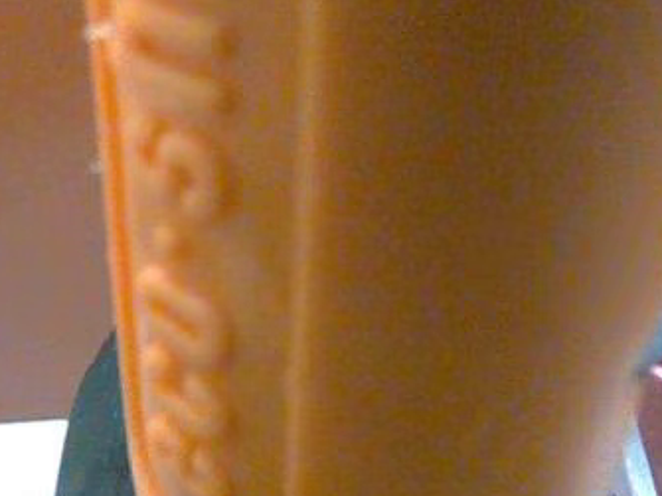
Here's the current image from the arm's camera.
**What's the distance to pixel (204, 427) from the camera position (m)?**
It's about 0.084 m away.

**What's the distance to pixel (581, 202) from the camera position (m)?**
It's about 0.070 m away.

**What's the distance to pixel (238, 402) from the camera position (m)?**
It's about 0.081 m away.

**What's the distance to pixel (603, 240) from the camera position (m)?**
It's about 0.073 m away.

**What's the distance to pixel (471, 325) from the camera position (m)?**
It's about 0.074 m away.

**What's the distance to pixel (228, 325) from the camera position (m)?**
It's about 0.078 m away.

